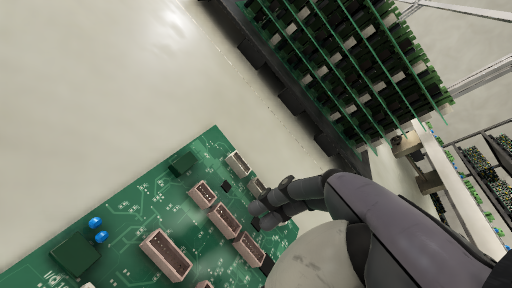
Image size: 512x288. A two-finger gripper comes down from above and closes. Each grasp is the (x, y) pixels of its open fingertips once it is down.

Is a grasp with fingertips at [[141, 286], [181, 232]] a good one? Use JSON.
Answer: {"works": true}

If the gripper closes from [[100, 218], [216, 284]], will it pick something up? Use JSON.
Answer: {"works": false, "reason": "blocked"}

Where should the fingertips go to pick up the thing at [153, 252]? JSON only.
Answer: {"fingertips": [[139, 284], [182, 233]]}

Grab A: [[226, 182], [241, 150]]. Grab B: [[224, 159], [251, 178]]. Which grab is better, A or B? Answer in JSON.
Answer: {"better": "A", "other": "blocked"}

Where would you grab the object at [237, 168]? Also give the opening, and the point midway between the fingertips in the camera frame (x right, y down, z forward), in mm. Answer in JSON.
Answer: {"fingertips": [[226, 176], [243, 156]], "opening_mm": 33, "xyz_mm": [-18, 19, 205]}

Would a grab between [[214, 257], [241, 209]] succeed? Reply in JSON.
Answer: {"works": true}

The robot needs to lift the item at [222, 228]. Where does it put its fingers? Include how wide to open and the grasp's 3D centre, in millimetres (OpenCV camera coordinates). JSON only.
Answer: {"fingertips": [[213, 244], [236, 210]], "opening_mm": 34, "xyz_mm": [-22, 59, 167]}

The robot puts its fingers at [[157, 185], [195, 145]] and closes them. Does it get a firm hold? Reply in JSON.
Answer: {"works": true}

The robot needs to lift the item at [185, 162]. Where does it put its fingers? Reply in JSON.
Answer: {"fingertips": [[162, 193], [197, 143]]}

